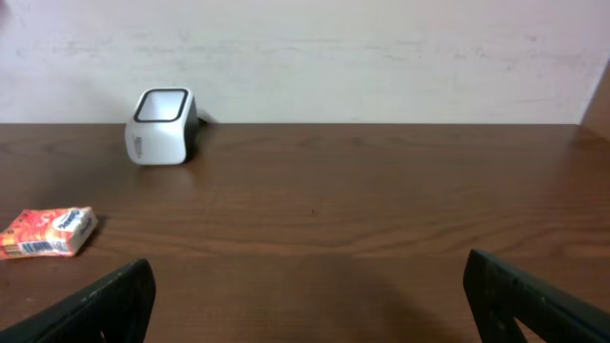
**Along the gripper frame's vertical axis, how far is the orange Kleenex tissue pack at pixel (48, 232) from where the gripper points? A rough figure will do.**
Go 4 in down.

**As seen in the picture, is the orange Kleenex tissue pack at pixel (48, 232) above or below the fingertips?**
The orange Kleenex tissue pack at pixel (48, 232) appears above the fingertips in the picture.

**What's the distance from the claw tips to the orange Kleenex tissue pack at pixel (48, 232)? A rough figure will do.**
Around 13 in, I'd say.

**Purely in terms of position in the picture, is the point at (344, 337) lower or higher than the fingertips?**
In the picture, the point at (344, 337) appears lower than the fingertips.

